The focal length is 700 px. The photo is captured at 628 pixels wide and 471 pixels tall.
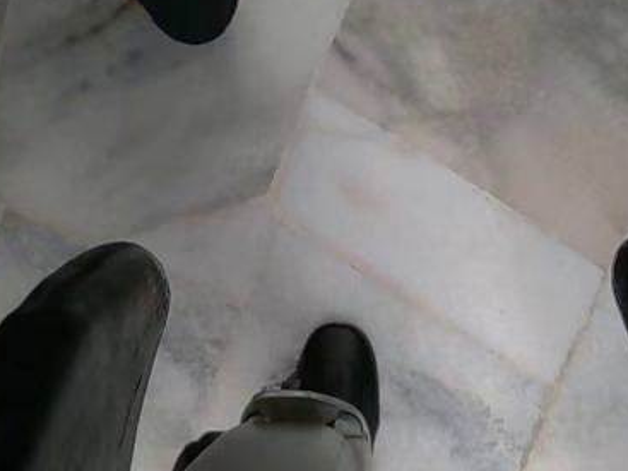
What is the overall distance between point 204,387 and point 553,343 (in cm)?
30.4

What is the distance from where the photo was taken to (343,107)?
596 mm

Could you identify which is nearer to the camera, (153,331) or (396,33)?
(153,331)

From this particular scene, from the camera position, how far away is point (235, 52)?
597 millimetres

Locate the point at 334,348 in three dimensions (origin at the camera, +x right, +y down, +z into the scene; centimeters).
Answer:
(1.6, 9.3, 56.2)

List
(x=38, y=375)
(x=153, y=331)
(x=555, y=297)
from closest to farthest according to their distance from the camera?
1. (x=38, y=375)
2. (x=153, y=331)
3. (x=555, y=297)

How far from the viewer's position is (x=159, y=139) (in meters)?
0.599

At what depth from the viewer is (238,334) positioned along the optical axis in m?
0.599

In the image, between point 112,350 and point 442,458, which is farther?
point 442,458

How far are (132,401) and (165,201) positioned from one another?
52.4 cm

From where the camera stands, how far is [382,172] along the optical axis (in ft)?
1.953

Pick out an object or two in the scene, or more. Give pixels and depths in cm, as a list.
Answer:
- marble floor (503, 64): 59.1 cm

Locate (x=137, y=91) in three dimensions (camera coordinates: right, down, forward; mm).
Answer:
(-156, -127, 599)

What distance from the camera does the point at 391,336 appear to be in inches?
23.46

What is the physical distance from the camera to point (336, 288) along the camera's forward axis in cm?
59.7

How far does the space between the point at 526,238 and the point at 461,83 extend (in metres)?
0.144

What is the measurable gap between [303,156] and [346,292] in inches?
4.84

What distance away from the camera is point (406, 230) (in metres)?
0.595
